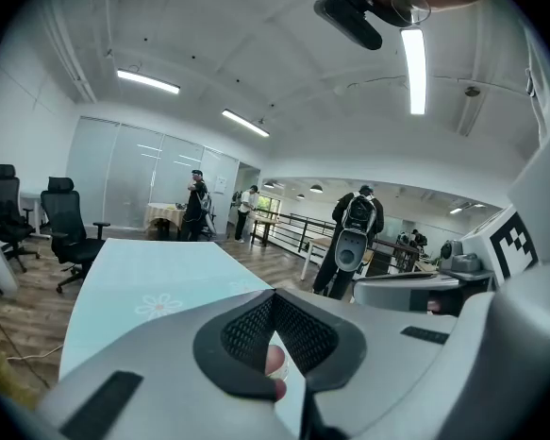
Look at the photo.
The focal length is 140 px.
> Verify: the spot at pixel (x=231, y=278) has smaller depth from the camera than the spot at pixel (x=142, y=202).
yes
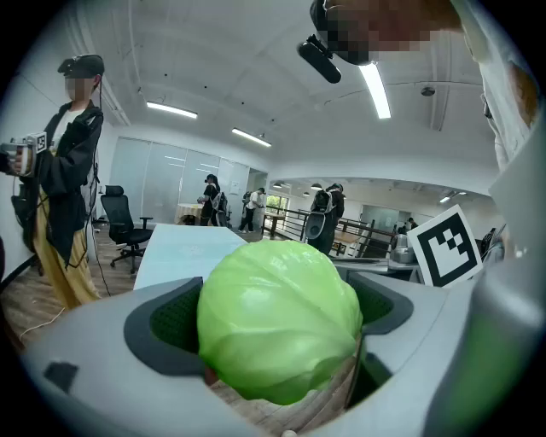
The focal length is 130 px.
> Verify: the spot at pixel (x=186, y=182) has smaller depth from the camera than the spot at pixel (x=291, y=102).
no
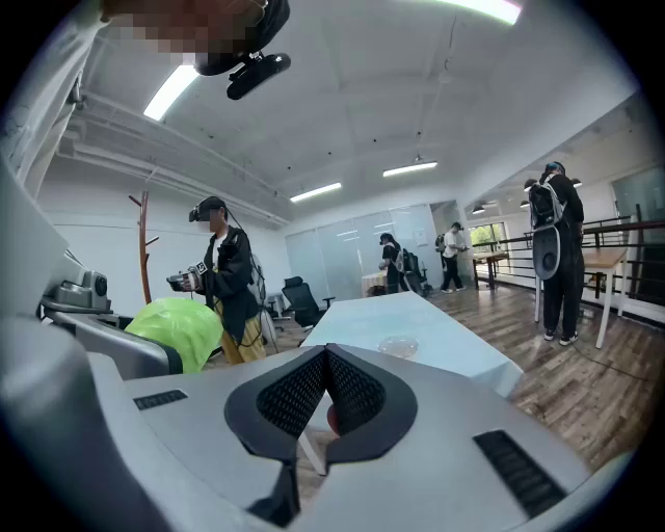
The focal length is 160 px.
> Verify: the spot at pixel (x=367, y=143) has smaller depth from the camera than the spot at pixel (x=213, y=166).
no
